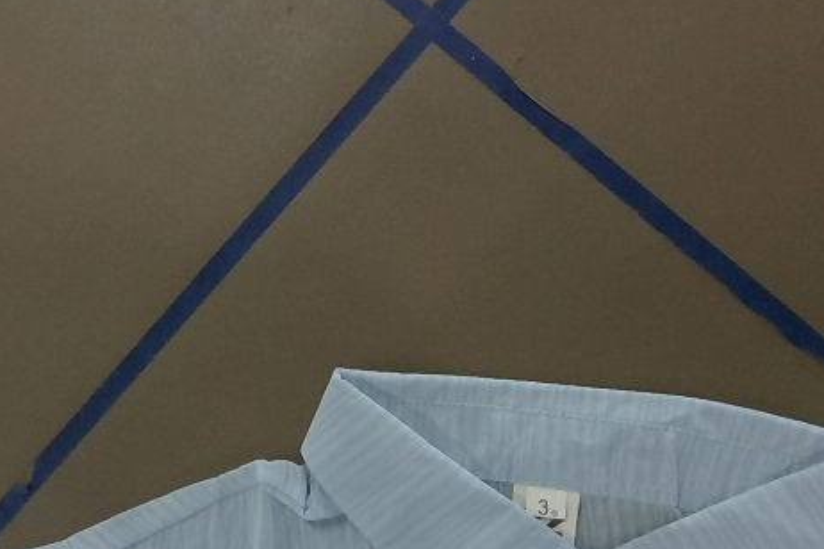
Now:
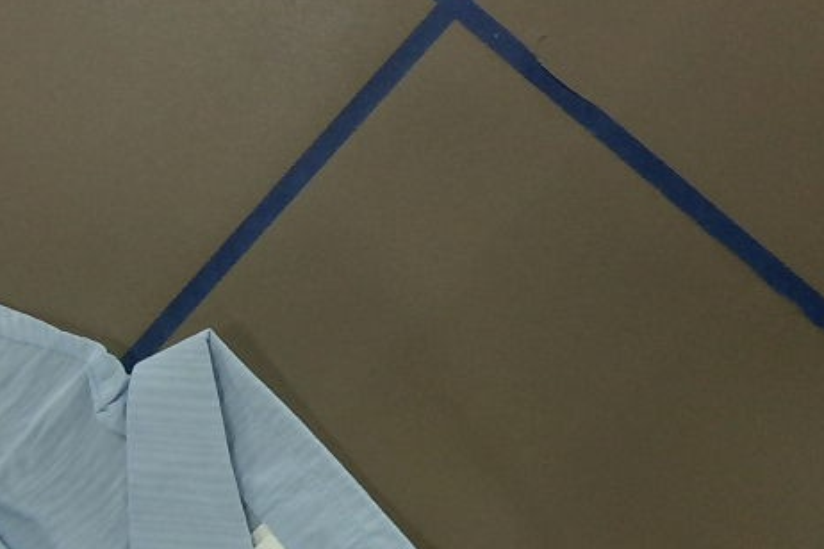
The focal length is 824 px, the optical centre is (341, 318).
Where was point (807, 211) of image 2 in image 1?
[782, 231]
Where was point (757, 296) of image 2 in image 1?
[734, 316]
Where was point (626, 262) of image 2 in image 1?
[605, 283]
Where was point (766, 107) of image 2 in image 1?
[741, 128]
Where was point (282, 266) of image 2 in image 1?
[263, 289]
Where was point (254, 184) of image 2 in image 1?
[233, 208]
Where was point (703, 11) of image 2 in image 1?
[678, 33]
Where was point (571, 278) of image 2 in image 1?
[551, 300]
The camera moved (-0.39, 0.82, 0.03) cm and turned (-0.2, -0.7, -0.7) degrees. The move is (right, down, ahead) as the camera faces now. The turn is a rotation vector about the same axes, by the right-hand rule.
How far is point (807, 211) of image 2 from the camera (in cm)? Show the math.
Same point in image 1: (782, 231)
Lens distortion: small
Without the rotation = (782, 231) rotated by (0.2, 0.7, 0.7) degrees = (796, 233)
Parallax in y = 233 - 211 = 22 px
Pixels from centre = 233 - 318 = -85 px
Depth = (focal length * move down - pixels from centre * move ahead) / parallax = (824 * 0.82 - (-85) * 0.03) / 22 = (675.68 - (-2.55)) / 22 = 678.23 / 22 = 30.8 cm
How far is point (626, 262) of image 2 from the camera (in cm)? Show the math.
Same point in image 1: (605, 283)
Lens distortion: small
Without the rotation = (605, 283) rotated by (0.2, 0.7, 0.7) degrees = (617, 283)
Parallax in y = 283 - 262 = 21 px
Pixels from centre = 283 - 318 = -35 px
Depth = (focal length * move down - pixels from centre * move ahead) / parallax = (824 * 0.82 - (-35) * 0.03) / 21 = (675.68 - (-1.05)) / 21 = 676.73 / 21 = 32.2 cm
